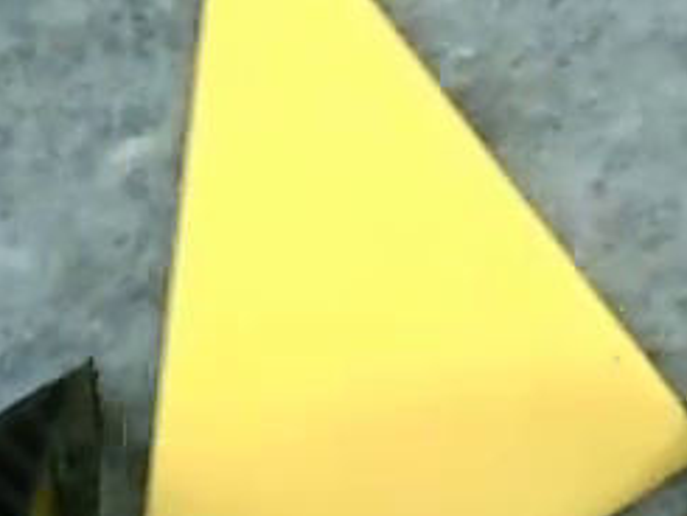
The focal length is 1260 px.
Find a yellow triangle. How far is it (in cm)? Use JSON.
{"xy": [405, 402], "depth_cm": 11.4}
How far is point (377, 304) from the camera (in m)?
0.111
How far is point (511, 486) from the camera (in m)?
0.117
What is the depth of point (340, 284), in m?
0.110
